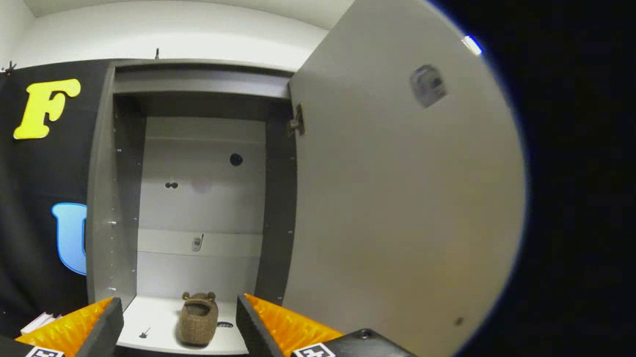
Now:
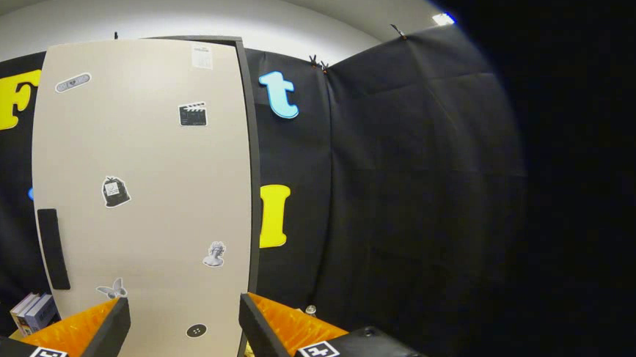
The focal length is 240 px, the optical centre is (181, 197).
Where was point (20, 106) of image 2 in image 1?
[53, 116]
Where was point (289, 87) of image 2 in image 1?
hidden
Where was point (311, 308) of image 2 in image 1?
hidden
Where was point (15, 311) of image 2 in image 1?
[27, 329]
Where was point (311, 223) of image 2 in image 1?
hidden
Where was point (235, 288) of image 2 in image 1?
hidden
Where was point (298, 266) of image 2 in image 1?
hidden
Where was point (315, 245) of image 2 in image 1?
hidden
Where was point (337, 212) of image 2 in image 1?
hidden
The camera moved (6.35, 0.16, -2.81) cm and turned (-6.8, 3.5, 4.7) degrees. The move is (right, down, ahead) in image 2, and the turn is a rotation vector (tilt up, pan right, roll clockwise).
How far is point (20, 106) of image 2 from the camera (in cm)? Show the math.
In image 1: (53, 116)
Lens distortion: too large to triangulate
Estimated depth ≈ 78.9 cm
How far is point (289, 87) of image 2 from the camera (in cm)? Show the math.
In image 1: hidden, so can't triangulate
Estimated depth ≈ 90.3 cm
